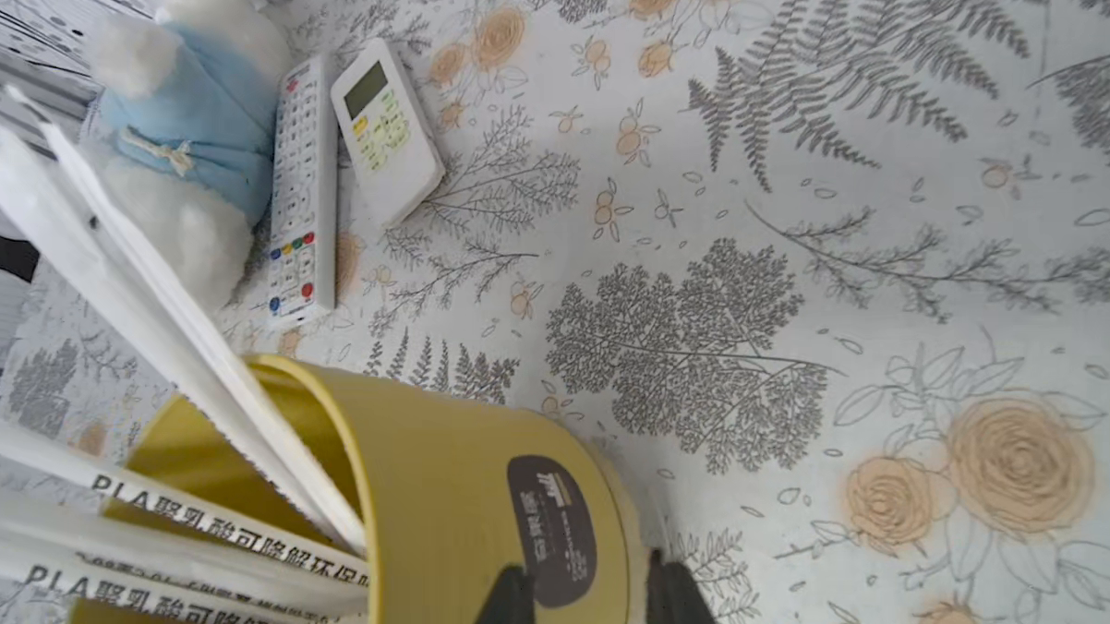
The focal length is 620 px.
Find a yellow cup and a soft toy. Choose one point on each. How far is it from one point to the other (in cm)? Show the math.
Yellow cup: pixel (479, 487), depth ≈ 15.3 cm
Soft toy: pixel (189, 72), depth ≈ 36.8 cm
Difference in the image plane ≈ 25.9 cm
Depth difference = 36.8 - 15.3 = 21.5 cm
Total distance = √(difference in the image plane² + depth difference²) = √(25.9² + 21.5²) = 33.7 cm
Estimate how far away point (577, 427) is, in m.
0.280
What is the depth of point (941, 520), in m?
0.204
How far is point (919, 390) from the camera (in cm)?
21.8
